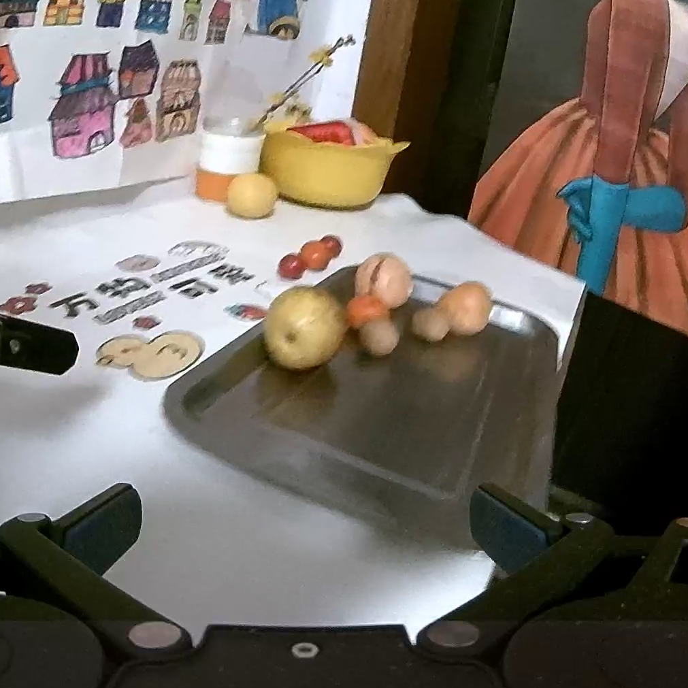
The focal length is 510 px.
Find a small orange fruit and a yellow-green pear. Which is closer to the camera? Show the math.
Small orange fruit: at (366, 309), depth ~ 37.7 cm
Yellow-green pear: at (303, 327), depth ~ 30.3 cm
Comparison: 30.3 < 37.7
Closer: yellow-green pear
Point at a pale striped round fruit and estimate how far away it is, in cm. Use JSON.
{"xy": [385, 280], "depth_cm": 41.1}
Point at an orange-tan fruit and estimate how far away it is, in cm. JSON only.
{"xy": [467, 305], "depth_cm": 38.5}
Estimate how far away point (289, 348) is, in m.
0.31
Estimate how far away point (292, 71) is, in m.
0.70
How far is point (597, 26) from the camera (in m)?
0.65
